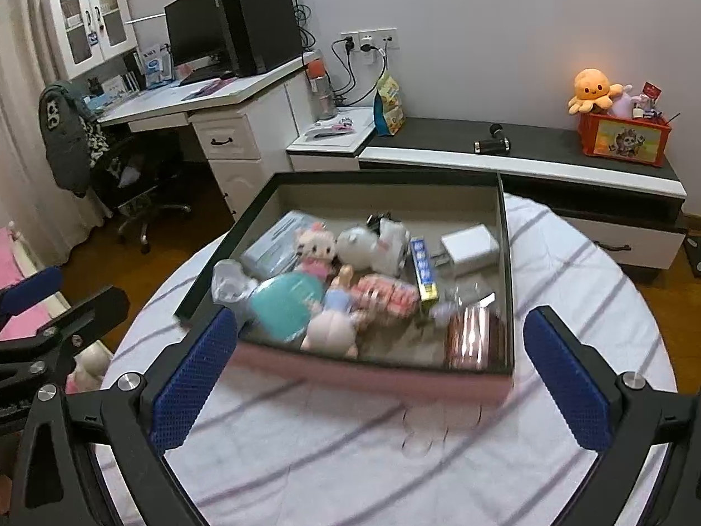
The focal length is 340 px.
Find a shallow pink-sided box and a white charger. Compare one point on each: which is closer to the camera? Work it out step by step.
Shallow pink-sided box: pixel (374, 373), depth ≈ 21.8 cm
White charger: pixel (468, 248), depth ≈ 32.1 cm
Depths: 21.8 < 32.1
Closer to the camera: shallow pink-sided box
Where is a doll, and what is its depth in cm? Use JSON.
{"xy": [331, 322], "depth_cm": 25.6}
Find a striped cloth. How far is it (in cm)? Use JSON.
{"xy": [361, 459], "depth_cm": 20.0}
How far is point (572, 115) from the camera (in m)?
1.153
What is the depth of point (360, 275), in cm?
34.3
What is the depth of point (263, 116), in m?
1.149
